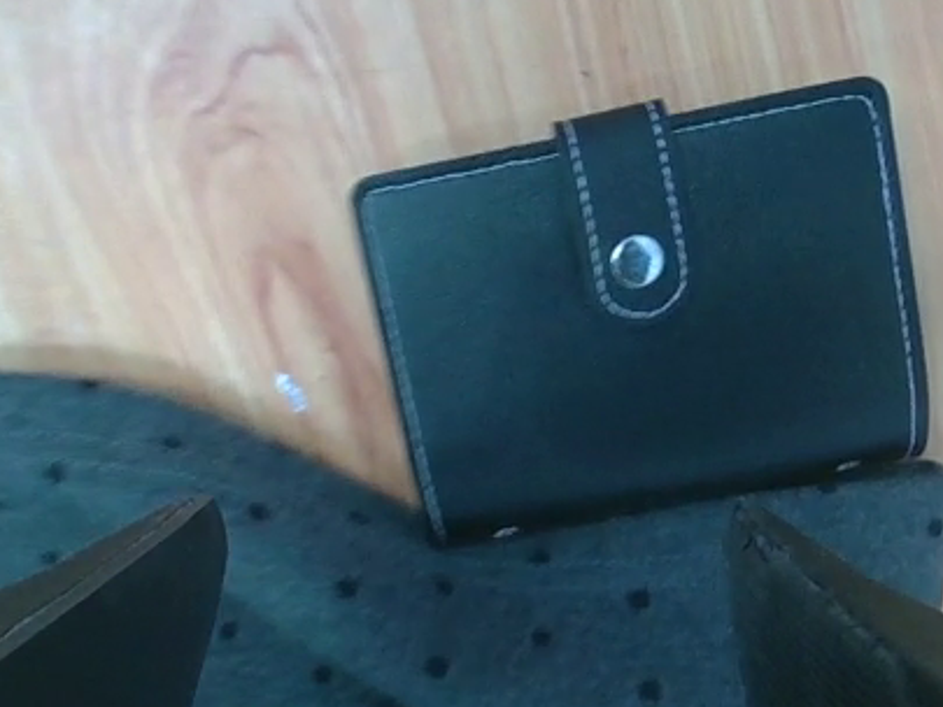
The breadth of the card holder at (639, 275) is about 0.103 m.
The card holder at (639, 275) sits 0.190 m from the camera.
